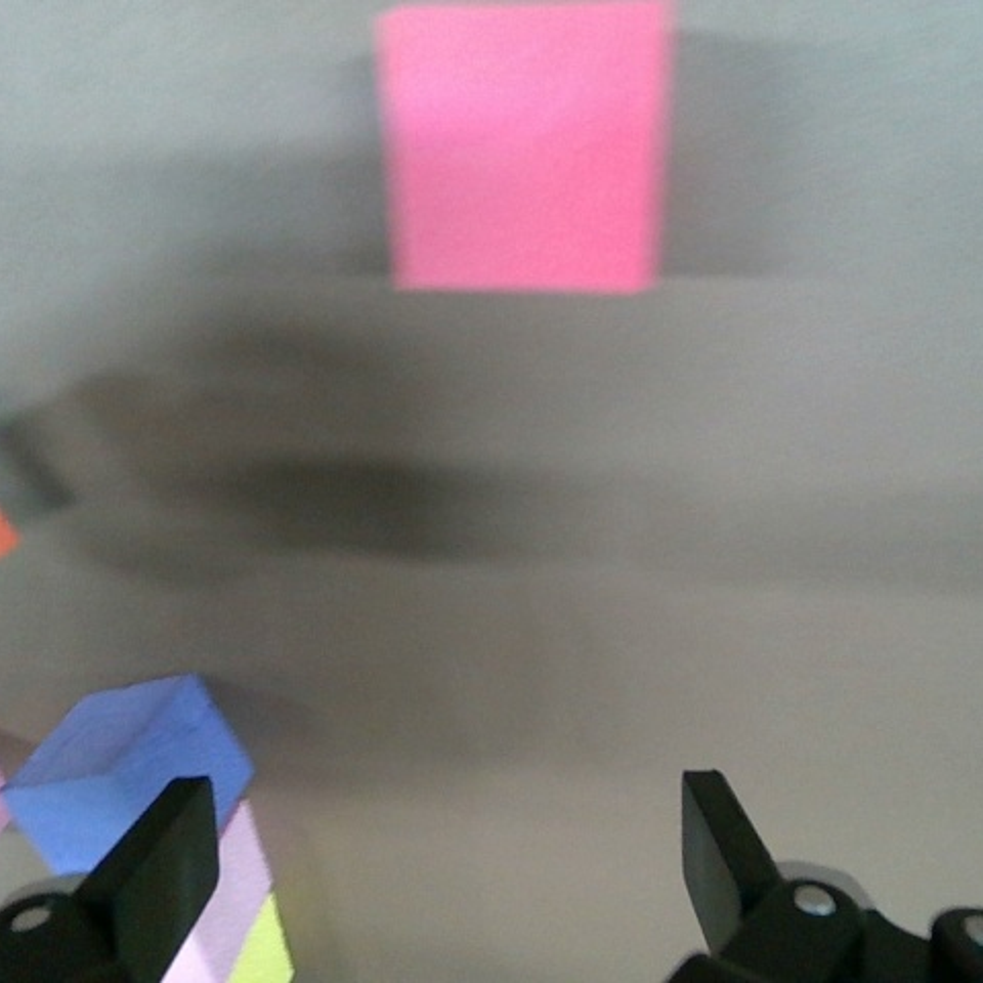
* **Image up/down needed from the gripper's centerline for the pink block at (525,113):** Up
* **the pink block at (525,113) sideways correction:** 15 mm right
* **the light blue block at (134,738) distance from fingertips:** 198 mm
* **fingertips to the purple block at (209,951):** 265 mm
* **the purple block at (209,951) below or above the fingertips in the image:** Below
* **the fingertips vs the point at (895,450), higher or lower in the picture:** Lower
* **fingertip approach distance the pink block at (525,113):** 24 mm
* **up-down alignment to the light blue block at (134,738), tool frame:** 51 mm down
